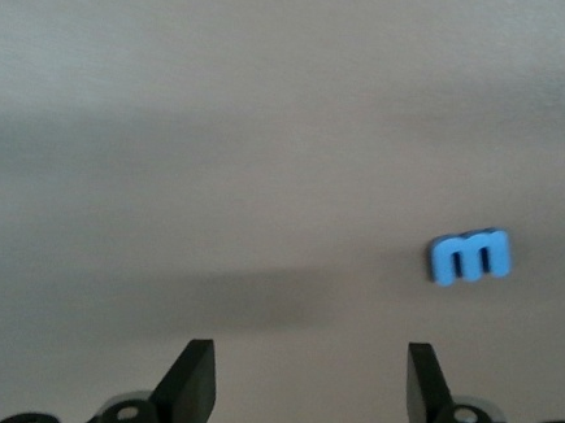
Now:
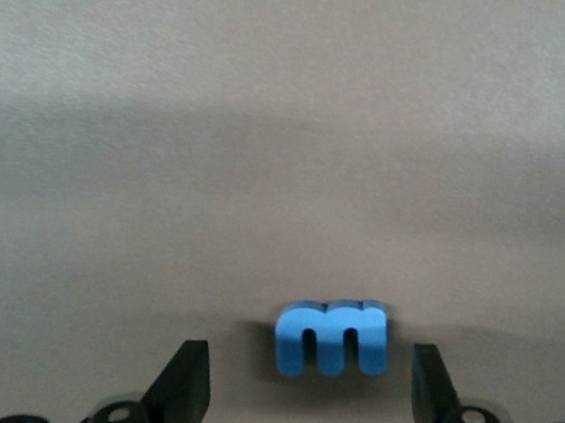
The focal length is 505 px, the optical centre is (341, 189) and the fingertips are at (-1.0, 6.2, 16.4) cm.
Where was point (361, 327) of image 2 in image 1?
[491, 245]
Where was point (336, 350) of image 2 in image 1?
[475, 263]
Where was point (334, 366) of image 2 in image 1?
[474, 274]
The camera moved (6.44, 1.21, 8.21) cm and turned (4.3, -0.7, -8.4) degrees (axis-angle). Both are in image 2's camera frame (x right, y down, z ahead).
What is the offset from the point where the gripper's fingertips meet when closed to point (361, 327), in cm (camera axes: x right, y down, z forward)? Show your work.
In image 1: (491, 245)
Lens distortion: small
Corrected for the turn = (491, 245) rotated by (-4.3, 0.7, 8.4) degrees = (487, 306)
Parallax in x = 487 − 361 = 126 px
Pixels from centre = 487 − 341 = 146 px
Depth = (focal length × move right − pixels from centre × move ahead) / parallax = (505 × 6.44 − 146 × 8.21) / 126 = (3252.2 − 1198.66) / 126 = 2053.54 / 126 = 16.3 cm
Right of the camera = (x − centre x) × depth / focal length = (361 − 341) × 16.3 / 505 = 0.6 cm
Down from the camera = (y − centre y) × depth / focal length = (327 − 189) × 16.3 / 505 = 4.5 cm
Offset = (right, down, depth) − fingertips = (0.6, 4.5, 16.3) − (-1.0, 6.2, 16.4) = (1.6, -1.7, -0.1) cm
If I closed now, would that point be between the fingertips? maybe
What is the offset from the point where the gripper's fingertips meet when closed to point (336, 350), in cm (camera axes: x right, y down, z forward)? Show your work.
In image 1: (475, 263)
Lens distortion: small
Corrected for the turn = (475, 263) rotated by (-4.3, 0.7, 8.4) degrees = (468, 322)
Parallax in x = 468 − 336 = 132 px
Pixels from centre = 468 − 341 = 127 px
Depth = (focal length × move right − pixels from centre × move ahead) / parallax = (505 × 6.44 − 127 × 8.21) / 132 = (3252.2 − 1042.67) / 132 = 2209.53 / 132 = 16.7 cm
Right of the camera = (x − centre x) × depth / focal length = (336 − 341) × 16.7 / 505 = -0.2 cm
Down from the camera = (y − centre y) × depth / focal length = (350 − 189) × 16.7 / 505 = 5.3 cm
Offset = (right, down, depth) − fingertips = (-0.2, 5.3, 16.7) − (-1.0, 6.2, 16.4) = (0.8, -0.9, 0.3) cm
If I closed now, would that point be between the fingertips? yes
